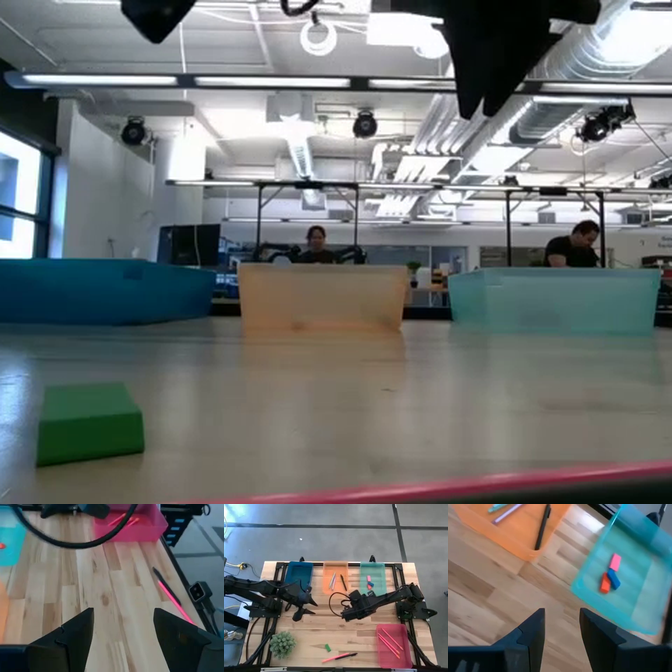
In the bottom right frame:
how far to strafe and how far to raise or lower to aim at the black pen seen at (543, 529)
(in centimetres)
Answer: left 2.7 cm / up 5.9 cm
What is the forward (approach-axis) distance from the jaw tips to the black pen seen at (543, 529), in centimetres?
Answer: about 26.8 cm
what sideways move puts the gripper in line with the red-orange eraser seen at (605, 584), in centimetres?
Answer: right 11.5 cm
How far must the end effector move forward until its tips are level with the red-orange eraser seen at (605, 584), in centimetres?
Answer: about 23.7 cm
